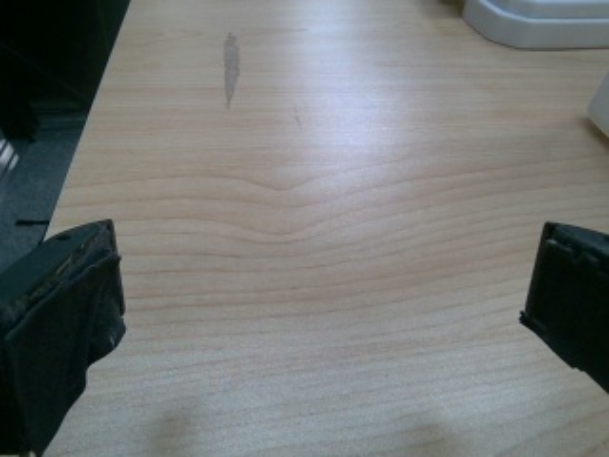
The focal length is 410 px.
Could you work out the distance between the point at (202, 86) and the point at (158, 294)?
(A) 13.3 centimeters
(B) 8.0 centimeters
A

how far apart the point at (52, 168) and the point at (124, 179)
(A) 60.4 centimeters
(B) 110.9 centimeters
B

How far is the point at (474, 122) away from the point at (23, 189)?
(A) 114.9 centimeters
(B) 65.4 centimeters
A

Depth ordering question: the point at (124, 179) in front of the point at (474, 122) relative to the camera?
(A) Yes
(B) No
A

Which is at a greater distance from the camera, the point at (158, 294) or the point at (23, 189)?
(A) the point at (23, 189)
(B) the point at (158, 294)
A

what depth is the point at (52, 168) at
(A) 52.4 centimeters
(B) 25.4 centimeters
(C) 108.1 centimeters
(D) 12.3 centimeters
C

Quick one: how much further out is the point at (202, 86) than the point at (196, 360)?
(A) 4.0 centimeters
(B) 6.5 centimeters
(C) 10.4 centimeters
C

